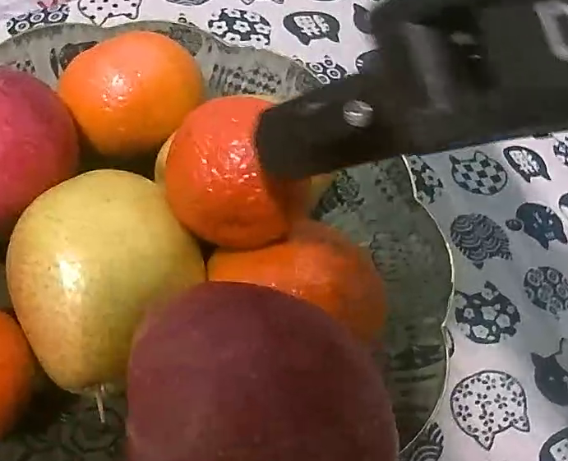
**Camera-to-point at x=65, y=387 range?**
approximately 13.5 cm

**How far does the camera sit from the point at x=102, y=347?**
approximately 13.2 cm

**Is the point at x=387, y=253 farther from the camera than the point at x=107, y=358? Answer yes or no.**
yes

**Tell me the distance between the camera and the point at x=335, y=135.**
approximately 10.4 cm

**does the point at x=22, y=40 exceed 50 cm in distance from the camera
Answer yes or no.**
no

